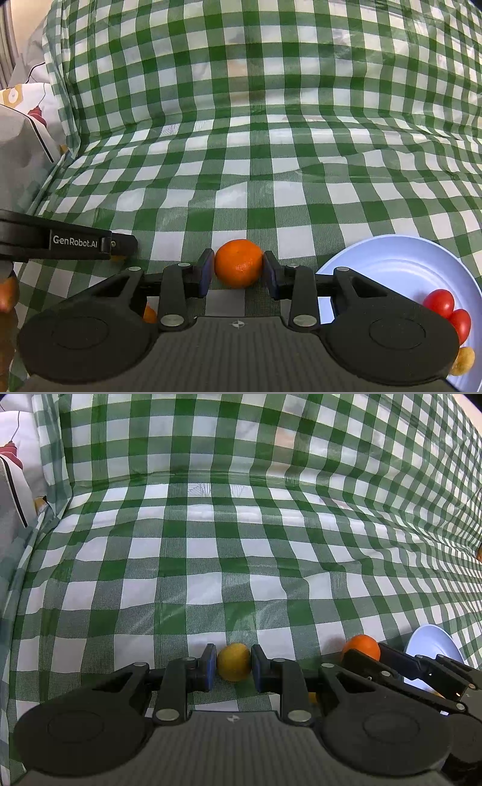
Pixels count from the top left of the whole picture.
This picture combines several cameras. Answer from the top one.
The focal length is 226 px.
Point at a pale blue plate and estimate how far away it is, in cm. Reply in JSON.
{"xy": [400, 266], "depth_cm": 15.7}
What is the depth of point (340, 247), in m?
0.18
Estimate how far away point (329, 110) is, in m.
0.35
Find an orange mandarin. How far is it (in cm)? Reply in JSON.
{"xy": [238, 262], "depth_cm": 13.5}
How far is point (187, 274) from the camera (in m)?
0.10
